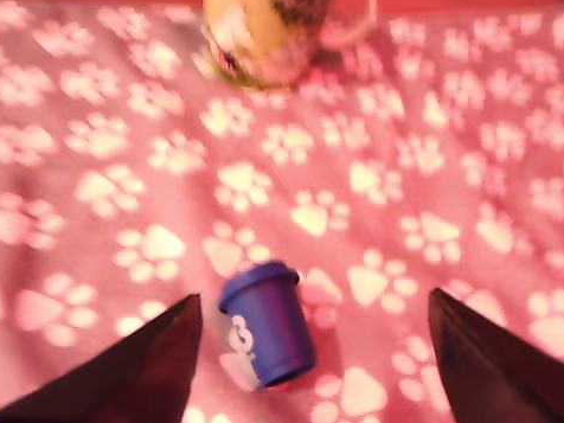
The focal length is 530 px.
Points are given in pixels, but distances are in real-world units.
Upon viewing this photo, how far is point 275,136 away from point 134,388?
239mm

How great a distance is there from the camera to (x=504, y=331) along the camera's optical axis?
0.340ft

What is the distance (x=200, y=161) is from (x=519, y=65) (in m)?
0.263

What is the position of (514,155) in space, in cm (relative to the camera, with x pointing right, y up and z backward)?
(14.7, 3.5, -33.4)

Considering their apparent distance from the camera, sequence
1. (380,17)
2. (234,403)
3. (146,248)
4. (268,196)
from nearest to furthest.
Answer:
(234,403) → (146,248) → (268,196) → (380,17)

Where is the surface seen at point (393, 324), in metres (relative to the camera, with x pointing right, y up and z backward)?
(0.051, -0.052, -0.247)

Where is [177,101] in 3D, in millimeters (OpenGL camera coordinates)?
(-64, 67, -325)

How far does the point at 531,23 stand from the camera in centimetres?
44.0

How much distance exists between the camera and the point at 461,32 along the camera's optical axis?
0.420m

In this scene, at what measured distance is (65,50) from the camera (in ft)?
1.123

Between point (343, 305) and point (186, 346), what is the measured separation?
0.474 feet

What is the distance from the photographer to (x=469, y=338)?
0.101 m

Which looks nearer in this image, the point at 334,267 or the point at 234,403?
the point at 234,403

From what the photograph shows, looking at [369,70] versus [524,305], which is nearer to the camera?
[524,305]

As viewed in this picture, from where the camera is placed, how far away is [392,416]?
0.724ft

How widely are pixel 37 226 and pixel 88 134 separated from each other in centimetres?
6.7

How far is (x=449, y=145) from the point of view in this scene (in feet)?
1.088

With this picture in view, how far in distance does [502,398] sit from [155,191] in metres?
0.220

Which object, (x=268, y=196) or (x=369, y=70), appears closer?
(x=268, y=196)

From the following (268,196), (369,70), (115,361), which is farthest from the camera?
(369,70)

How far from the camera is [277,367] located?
206mm

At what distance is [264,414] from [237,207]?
10.5cm

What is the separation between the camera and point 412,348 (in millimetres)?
241
